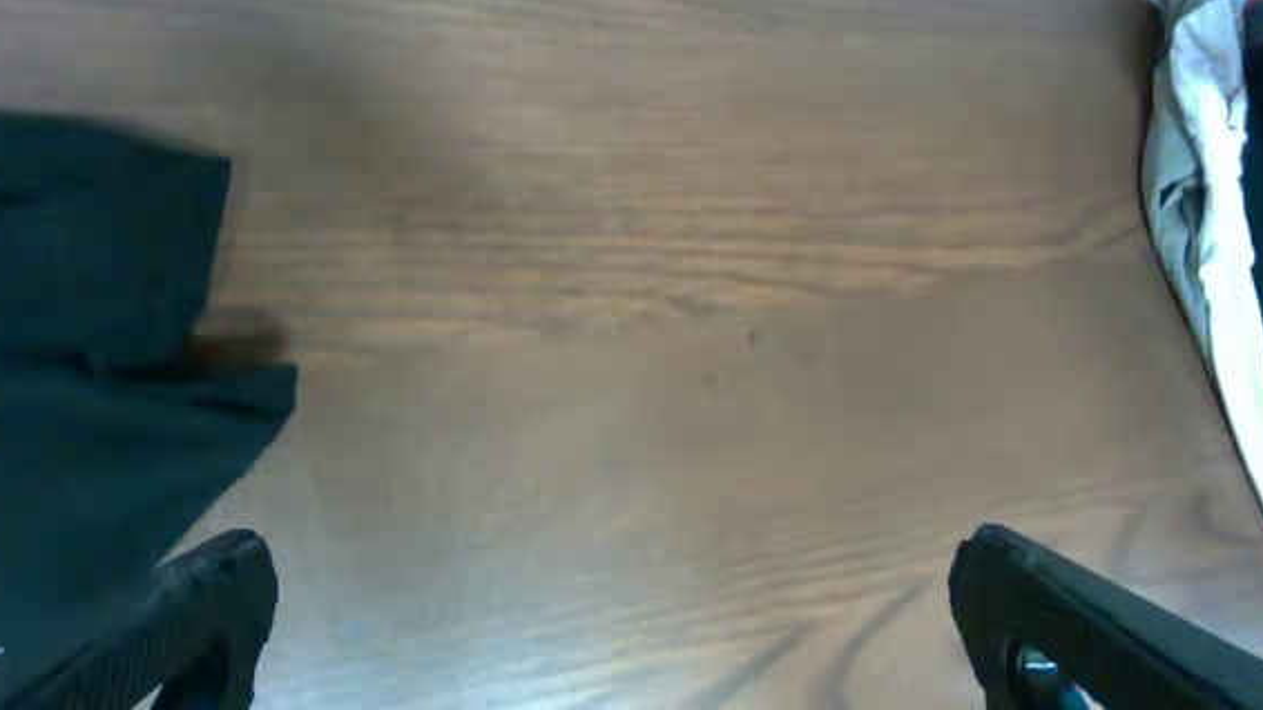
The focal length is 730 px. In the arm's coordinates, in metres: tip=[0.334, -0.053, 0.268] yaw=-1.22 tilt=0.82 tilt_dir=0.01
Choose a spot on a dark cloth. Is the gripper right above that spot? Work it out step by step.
Dark cloth: at (79, 438)
Where the gripper would land: (416, 541)
Error right in the picture ≈ -0.129 m
Error up in the picture ≈ 0.035 m
Picture right, in the arm's axes = (cos(yaw), sin(yaw)) = (cos(-1.22), sin(-1.22)) = (0.344, -0.939)
Picture up, in the arm's axes = (-sin(yaw), cos(yaw)) = (0.939, 0.344)
Move = error right · picture right + error up · picture up = -0.129 · (0.344, -0.939) + 0.035 · (0.939, 0.344) = (-0.012, 0.133) m
Target = tip + move = (0.334, -0.053) + (-0.012, 0.133) = (0.322, 0.080) m
Length of the move = √((-0.012)² + 0.133²) = 0.134 m
Lined up (within 0.02 m)? 0.134 ≥ 0.02, so no
